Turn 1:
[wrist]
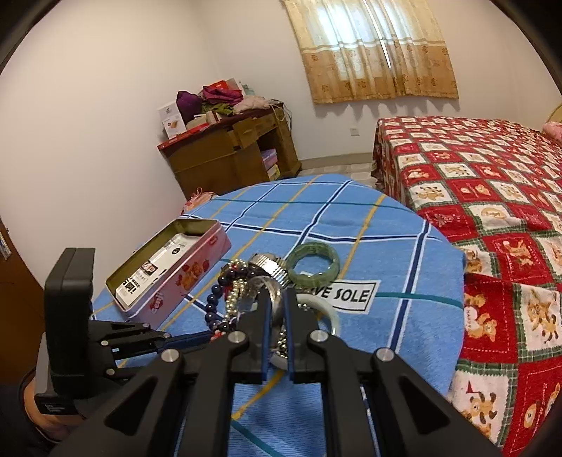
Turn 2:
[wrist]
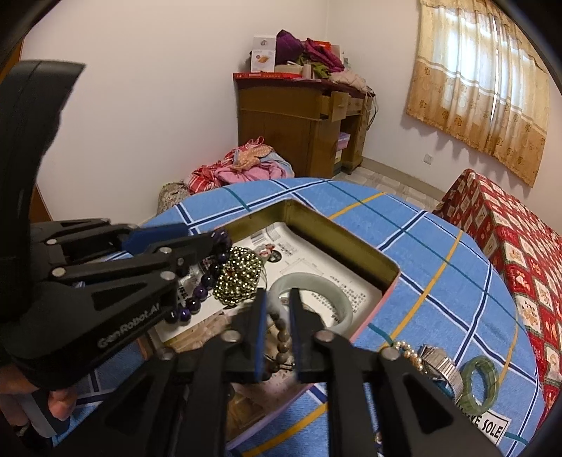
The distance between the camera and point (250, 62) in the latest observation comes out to 1.02 metres.
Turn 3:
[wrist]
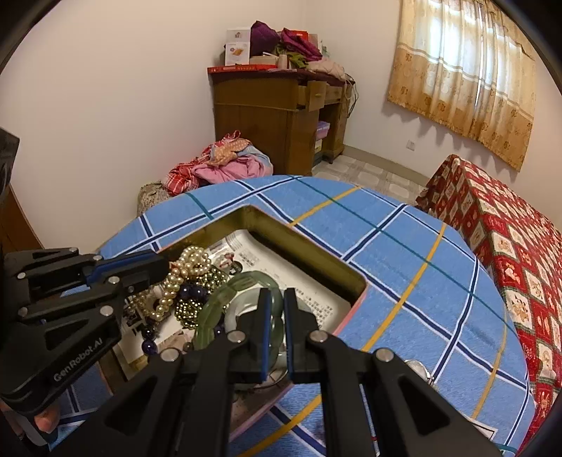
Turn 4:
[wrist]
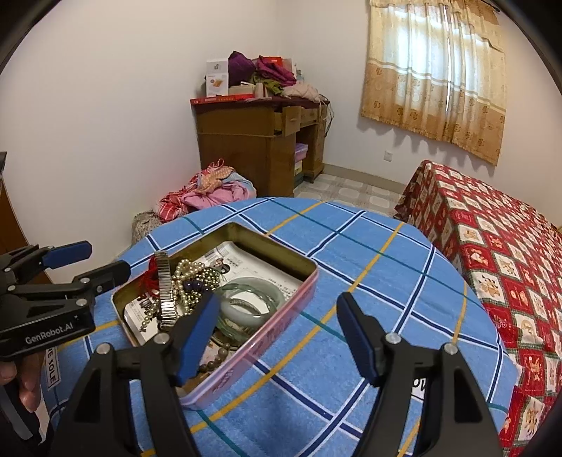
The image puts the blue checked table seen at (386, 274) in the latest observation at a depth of 0.26 metres.
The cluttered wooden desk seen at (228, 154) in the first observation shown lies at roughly 1.20 metres from the camera.
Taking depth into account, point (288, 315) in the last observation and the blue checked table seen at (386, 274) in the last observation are 0.16 metres apart.
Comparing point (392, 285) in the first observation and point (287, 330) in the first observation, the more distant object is point (392, 285) in the first observation.
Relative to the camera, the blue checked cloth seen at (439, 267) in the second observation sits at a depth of 0.21 metres.
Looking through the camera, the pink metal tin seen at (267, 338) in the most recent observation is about 0.18 metres away.
